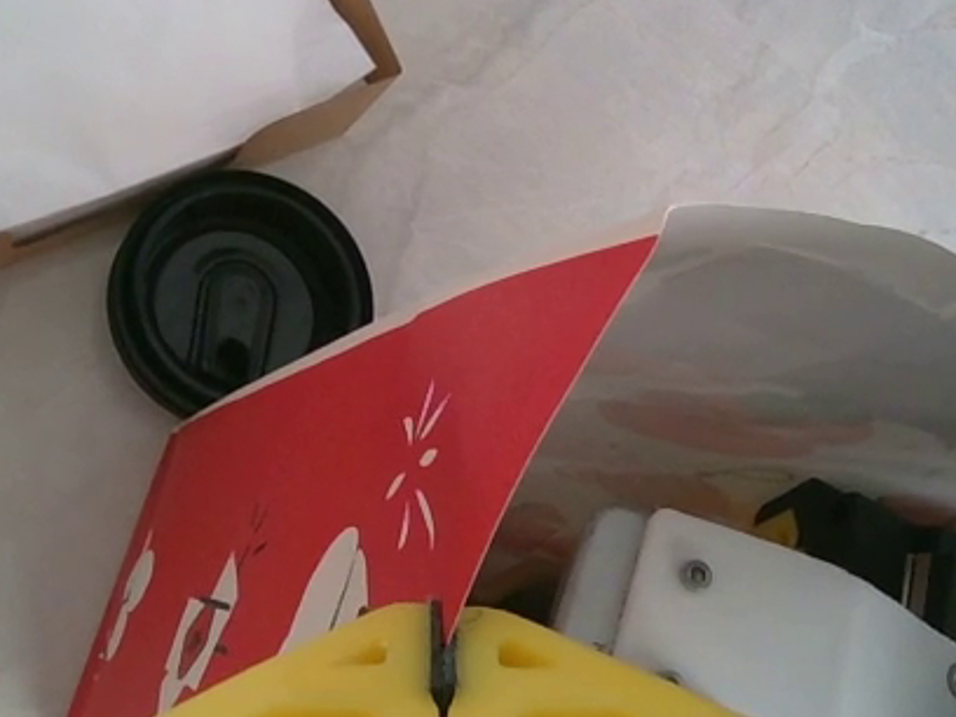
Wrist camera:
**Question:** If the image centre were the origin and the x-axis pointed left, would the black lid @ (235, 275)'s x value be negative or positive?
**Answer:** Positive

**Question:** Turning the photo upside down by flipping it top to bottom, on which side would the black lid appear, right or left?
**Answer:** Left

